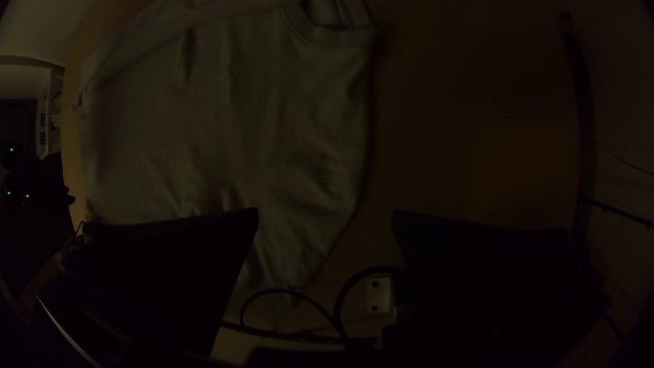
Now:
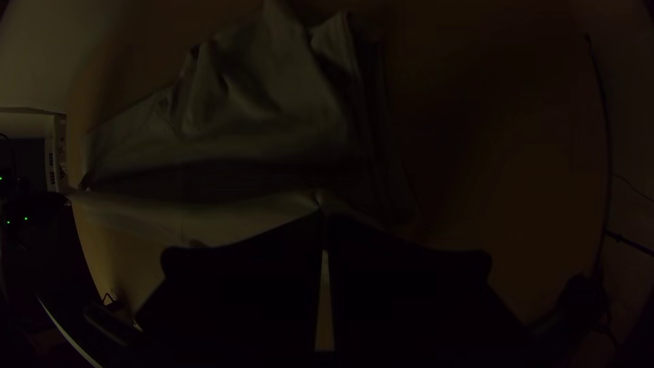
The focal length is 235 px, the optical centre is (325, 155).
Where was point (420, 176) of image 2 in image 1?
[378, 12]
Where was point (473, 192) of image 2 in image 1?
[426, 27]
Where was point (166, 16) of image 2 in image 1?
out of view
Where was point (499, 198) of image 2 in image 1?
[452, 36]
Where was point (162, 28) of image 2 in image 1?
out of view
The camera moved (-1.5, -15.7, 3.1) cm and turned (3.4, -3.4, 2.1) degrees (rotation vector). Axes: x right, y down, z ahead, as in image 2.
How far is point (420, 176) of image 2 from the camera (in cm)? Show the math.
In image 1: (378, 12)
Lens distortion: too large to triangulate
Estimated depth ≈ 18.0 cm
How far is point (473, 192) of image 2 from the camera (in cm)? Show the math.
In image 1: (426, 27)
Lens distortion: too large to triangulate
Estimated depth ≈ 17.0 cm
